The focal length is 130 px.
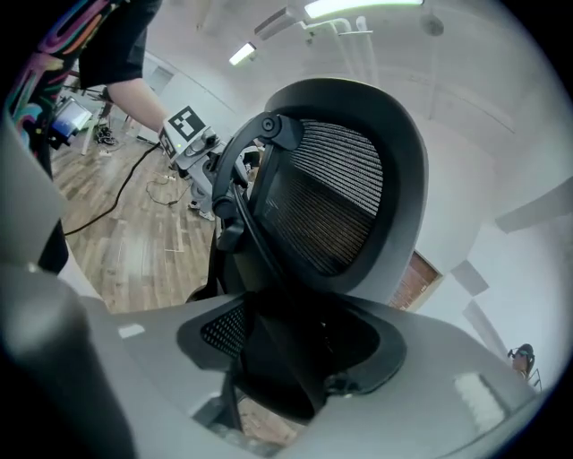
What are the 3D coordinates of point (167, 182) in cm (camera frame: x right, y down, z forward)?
(-200.9, -76.2, 177.2)

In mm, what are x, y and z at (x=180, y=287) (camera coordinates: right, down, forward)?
(-846, 470, 854)

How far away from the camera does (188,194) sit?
1936 mm

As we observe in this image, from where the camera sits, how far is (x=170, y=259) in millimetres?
967

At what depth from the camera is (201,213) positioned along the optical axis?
1753 millimetres

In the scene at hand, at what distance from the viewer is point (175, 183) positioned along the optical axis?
6.267 feet

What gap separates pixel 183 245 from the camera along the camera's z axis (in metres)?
1.19

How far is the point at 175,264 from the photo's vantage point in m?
0.97

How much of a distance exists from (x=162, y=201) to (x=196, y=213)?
0.51 m

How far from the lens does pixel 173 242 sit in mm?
1115

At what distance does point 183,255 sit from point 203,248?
0.854 feet

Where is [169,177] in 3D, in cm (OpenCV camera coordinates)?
(-215.1, -92.6, 192.2)

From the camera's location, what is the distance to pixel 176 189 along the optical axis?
71.86 inches

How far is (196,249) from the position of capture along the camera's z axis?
4.196 feet
